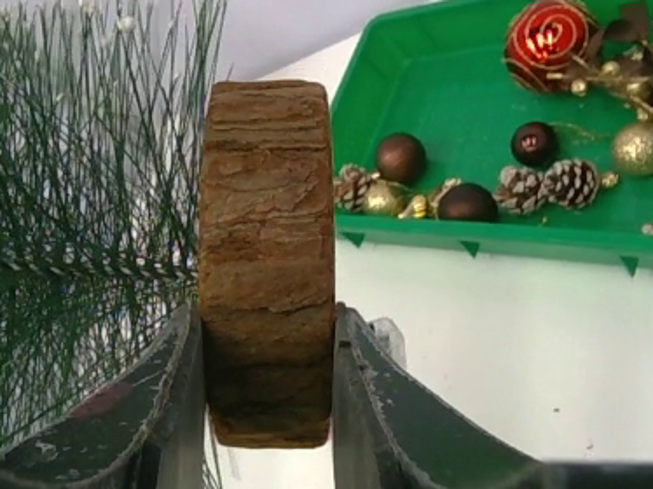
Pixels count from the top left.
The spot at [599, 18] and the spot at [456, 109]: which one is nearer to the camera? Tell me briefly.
Should be the spot at [599, 18].
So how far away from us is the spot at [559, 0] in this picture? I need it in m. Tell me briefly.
Close to 0.541 m.
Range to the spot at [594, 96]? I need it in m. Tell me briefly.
That's 0.563 m.
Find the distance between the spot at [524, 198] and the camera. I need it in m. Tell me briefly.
I'd say 0.529 m.
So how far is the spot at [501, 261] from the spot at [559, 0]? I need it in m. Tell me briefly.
Best guess: 0.210 m.
